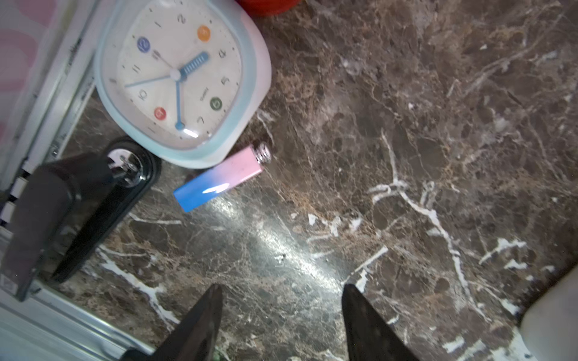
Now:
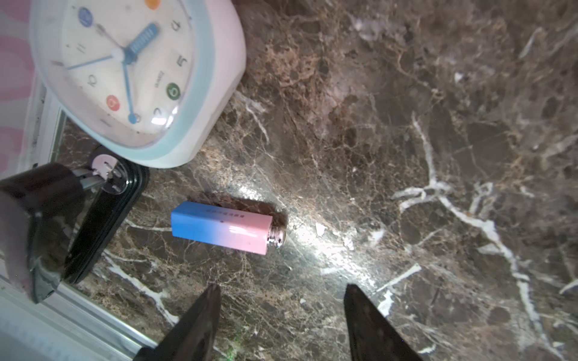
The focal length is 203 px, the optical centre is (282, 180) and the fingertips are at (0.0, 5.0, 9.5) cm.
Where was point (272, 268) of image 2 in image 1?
[269, 255]
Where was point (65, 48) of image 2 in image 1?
[121, 69]
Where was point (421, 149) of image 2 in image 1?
[387, 156]
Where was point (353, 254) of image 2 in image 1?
[338, 240]
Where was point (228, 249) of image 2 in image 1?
[230, 239]
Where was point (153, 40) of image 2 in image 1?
[203, 64]
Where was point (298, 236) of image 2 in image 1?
[293, 225]
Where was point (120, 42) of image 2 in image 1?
[173, 65]
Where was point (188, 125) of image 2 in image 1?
[228, 133]
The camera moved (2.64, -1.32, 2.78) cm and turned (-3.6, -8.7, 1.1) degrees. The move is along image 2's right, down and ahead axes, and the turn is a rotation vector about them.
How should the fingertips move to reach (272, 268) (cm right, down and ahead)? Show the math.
In image 1: (269, 255)
Lens distortion: small
With the camera's turn undone = (269, 255) rotated by (3.6, 8.7, -1.1) degrees = (301, 241)
Parallax in x = 301 − 272 = 29 px
Pixels from centre = 301 − 282 = 19 px
Depth = (focal length × move right − pixels from centre × move ahead) / parallax = (203 × 2.64 − 19 × 2.78) / 29 = (535.92 − 52.82) / 29 = 483.1 / 29 = 16.7 cm
Right of the camera ≈ -0.9 cm
Down from the camera ≈ 6.8 cm
Offset = (right, down, depth) − fingertips = (-0.9, 6.8, 16.7) − (0.0, 5.0, 9.5) = (-0.9, 1.8, 7.2) cm
Between the fingers? no
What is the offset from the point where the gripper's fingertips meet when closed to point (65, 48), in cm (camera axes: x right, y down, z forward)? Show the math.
In image 1: (121, 69)
Lens distortion: small
With the camera's turn undone = (121, 69) rotated by (3.6, 8.7, -1.1) degrees = (160, 67)
Parallax in x = 160 − 65 = 95 px
Pixels from centre = 160 − 282 = -122 px
Depth = (focal length × move right − pixels from centre × move ahead) / parallax = (203 × 2.64 − (-122) × 2.78) / 95 = (535.92 − (-339.16)) / 95 = 875.08 / 95 = 9.2 cm
Right of the camera ≈ -9.9 cm
Down from the camera ≈ -5.6 cm
Offset = (right, down, depth) − fingertips = (-9.9, -5.6, 9.2) − (0.0, 5.0, 9.5) = (-9.9, -10.6, -0.3) cm
Between the fingers? no
